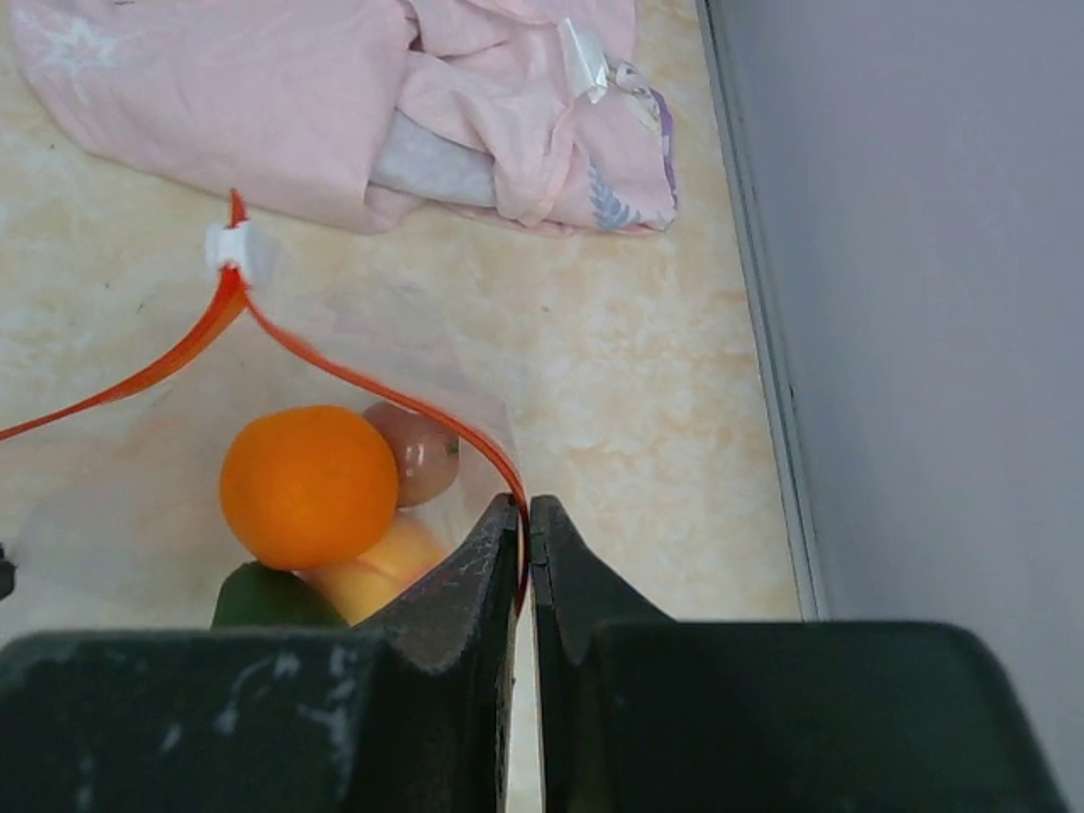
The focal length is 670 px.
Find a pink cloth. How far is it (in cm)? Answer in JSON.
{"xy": [261, 97], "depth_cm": 37.1}
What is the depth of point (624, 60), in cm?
51.7
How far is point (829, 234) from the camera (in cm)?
50.8
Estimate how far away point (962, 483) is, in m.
0.41
